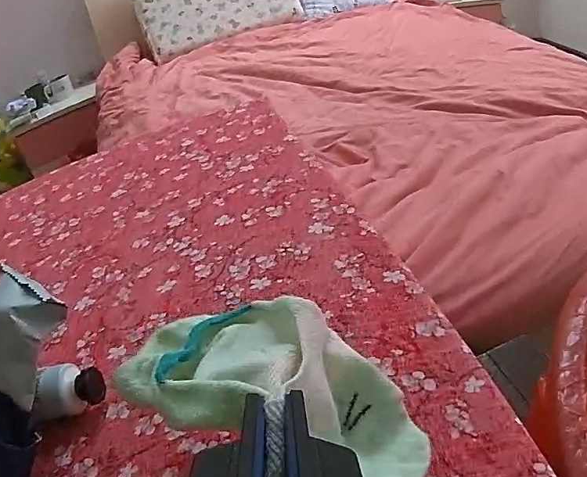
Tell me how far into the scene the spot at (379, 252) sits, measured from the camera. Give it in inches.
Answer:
Roughly 10 in
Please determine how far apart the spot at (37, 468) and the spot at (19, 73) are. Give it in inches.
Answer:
Roughly 87 in
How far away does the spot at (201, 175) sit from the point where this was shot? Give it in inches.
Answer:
Roughly 14 in
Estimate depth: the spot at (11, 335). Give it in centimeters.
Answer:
Roughly 16 cm
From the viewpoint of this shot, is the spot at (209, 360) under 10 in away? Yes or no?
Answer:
Yes
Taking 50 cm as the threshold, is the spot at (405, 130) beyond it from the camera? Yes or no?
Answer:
Yes
